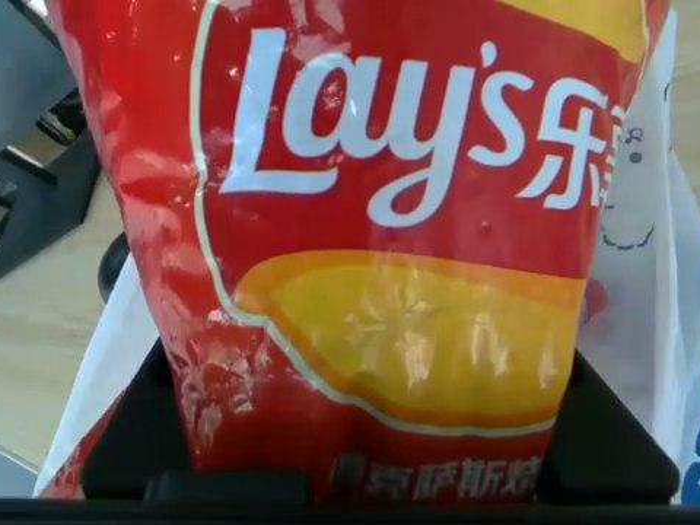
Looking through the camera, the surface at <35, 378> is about 47.8 cm away.
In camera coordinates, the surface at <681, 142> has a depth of 22.9 cm.
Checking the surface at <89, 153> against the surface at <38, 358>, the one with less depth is the surface at <38, 358>.
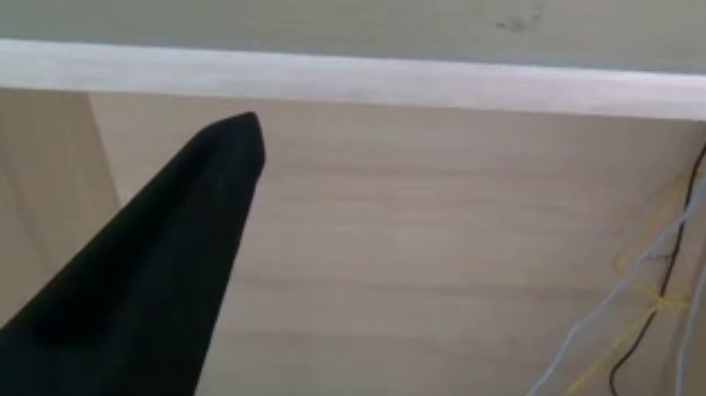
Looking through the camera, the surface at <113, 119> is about 81.0 cm away.
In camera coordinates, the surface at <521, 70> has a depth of 23.9 cm.
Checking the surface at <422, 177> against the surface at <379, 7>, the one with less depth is the surface at <379, 7>.
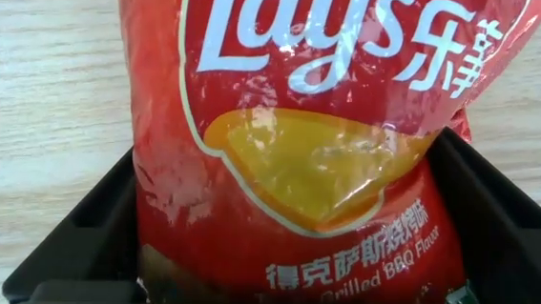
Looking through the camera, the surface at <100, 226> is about 7.8 cm away.
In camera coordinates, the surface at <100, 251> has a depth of 7.2 cm.
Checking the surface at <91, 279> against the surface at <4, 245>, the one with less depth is the surface at <91, 279>.
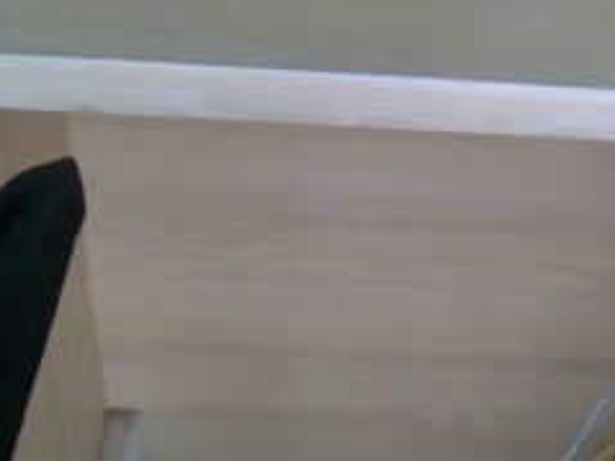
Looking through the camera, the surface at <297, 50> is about 26.2 cm away.
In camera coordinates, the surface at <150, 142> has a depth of 75.7 cm.
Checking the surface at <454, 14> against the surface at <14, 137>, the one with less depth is the surface at <454, 14>.
